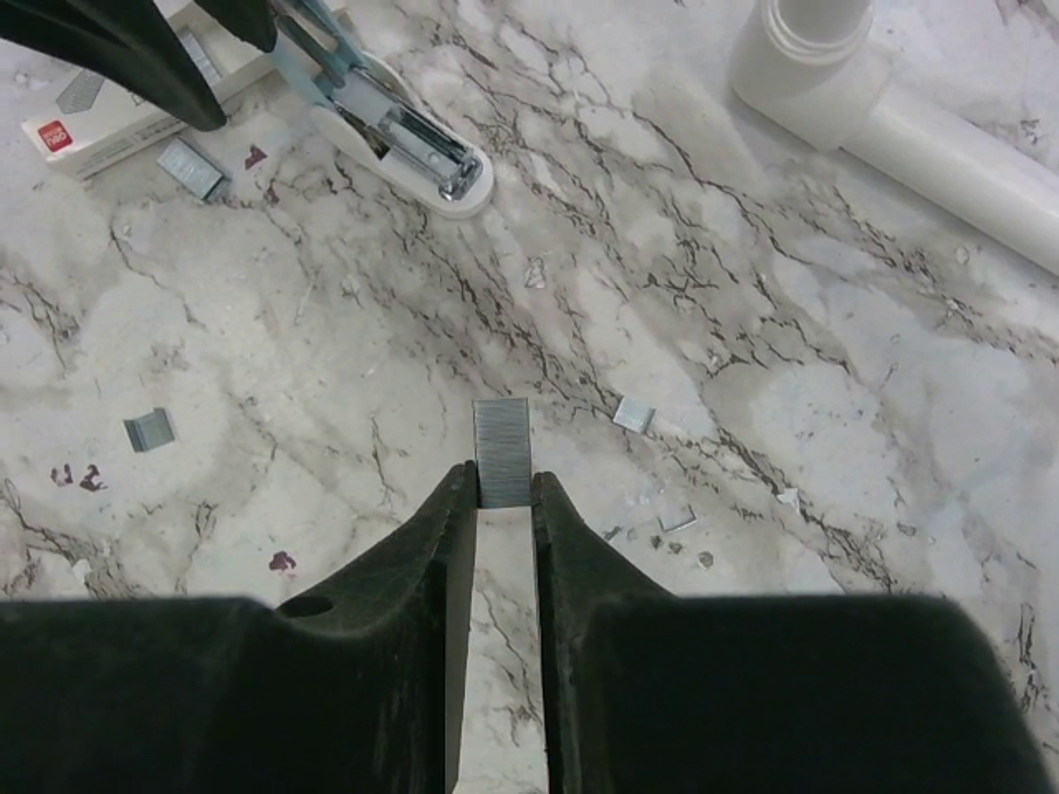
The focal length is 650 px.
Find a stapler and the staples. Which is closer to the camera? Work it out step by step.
Stapler: at (399, 139), depth: about 22.8 cm
Staples: at (500, 449), depth: about 14.8 cm
Compare the depths: 14.8 < 22.8
Answer: staples
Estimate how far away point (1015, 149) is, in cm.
21.4
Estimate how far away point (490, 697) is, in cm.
23.6
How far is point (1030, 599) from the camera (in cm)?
23.2
